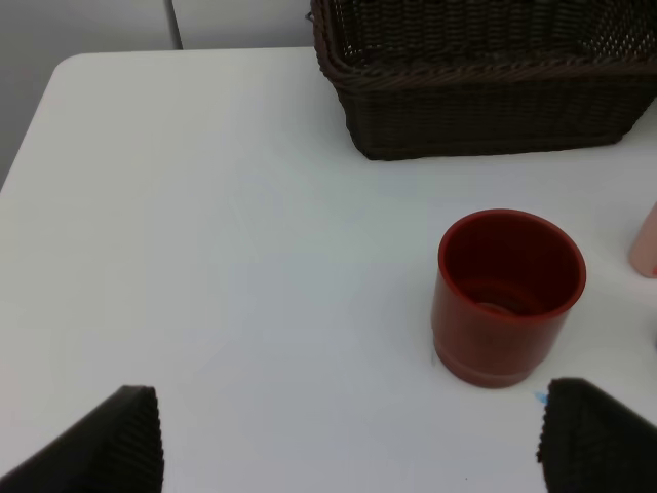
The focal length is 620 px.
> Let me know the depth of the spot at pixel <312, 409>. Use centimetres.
40.6 cm.
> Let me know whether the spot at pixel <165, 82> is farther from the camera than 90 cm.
No.
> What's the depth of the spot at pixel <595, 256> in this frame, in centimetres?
49.7 cm.
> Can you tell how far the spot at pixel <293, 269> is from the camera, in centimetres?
47.8 cm.
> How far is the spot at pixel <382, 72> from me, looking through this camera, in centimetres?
46.8 cm.
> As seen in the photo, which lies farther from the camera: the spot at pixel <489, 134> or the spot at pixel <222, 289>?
The spot at pixel <489, 134>.
